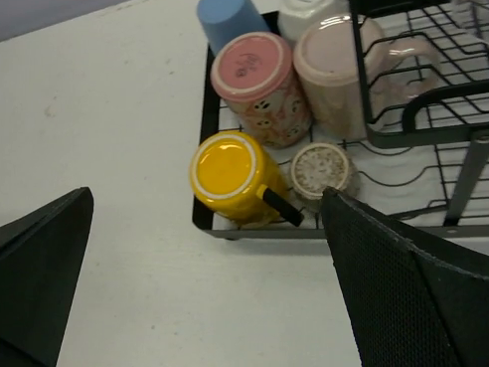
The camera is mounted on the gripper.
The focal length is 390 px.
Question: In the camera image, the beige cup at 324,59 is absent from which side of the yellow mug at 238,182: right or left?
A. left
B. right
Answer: A

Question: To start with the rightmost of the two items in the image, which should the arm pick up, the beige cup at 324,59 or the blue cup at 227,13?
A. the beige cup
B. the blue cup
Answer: A

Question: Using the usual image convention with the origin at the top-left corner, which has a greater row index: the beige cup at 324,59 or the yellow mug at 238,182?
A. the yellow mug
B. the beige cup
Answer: A

